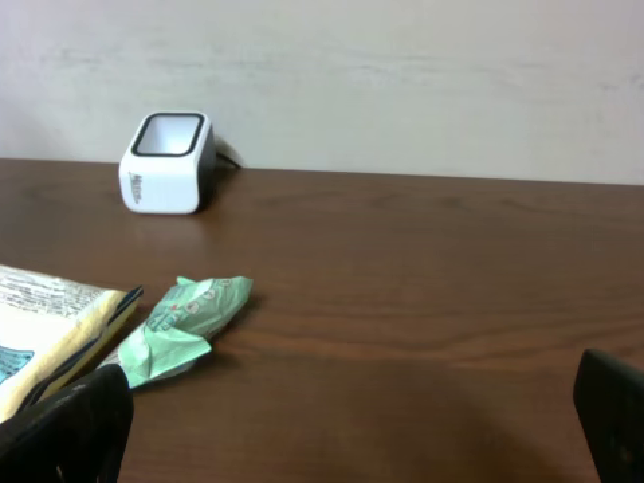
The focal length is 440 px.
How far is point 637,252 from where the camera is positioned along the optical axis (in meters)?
0.422

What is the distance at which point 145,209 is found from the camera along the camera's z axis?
0.495 m

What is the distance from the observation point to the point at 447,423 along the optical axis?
0.266 meters

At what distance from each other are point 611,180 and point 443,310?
37.1cm

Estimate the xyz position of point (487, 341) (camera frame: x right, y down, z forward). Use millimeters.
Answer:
(126, 76, 324)

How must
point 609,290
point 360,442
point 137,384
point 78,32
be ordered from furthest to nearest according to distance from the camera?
point 78,32, point 609,290, point 137,384, point 360,442

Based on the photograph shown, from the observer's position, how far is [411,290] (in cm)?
37.8

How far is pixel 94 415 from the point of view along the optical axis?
0.082 metres

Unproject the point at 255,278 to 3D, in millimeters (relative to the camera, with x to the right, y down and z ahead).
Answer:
(-59, 33, 397)

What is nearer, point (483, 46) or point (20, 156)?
point (483, 46)

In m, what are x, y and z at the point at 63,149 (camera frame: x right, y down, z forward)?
(-0.365, -0.130, 0.631)

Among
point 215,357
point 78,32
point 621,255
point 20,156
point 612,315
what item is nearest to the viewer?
point 215,357

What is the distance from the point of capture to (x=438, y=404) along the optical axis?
278 mm

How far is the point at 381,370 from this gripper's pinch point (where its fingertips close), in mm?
219

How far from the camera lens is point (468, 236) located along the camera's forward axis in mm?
451

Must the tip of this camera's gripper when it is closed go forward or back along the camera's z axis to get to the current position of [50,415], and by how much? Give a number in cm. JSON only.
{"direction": "back", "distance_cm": 2.1}

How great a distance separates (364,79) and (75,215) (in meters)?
0.370

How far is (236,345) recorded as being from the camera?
328 millimetres

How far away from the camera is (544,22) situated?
18.60 inches

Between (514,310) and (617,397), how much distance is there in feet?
0.973

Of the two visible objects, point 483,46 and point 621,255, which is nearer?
point 621,255

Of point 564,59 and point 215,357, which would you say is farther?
point 564,59

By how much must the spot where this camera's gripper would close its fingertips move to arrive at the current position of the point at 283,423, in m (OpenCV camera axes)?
(-0.028, 0.078, 0.175)

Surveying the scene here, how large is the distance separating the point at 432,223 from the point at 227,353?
267mm

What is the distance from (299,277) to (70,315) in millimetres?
180

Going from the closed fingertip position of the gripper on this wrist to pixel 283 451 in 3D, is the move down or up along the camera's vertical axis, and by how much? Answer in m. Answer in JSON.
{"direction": "down", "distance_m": 0.088}

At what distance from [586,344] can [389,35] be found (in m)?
0.386
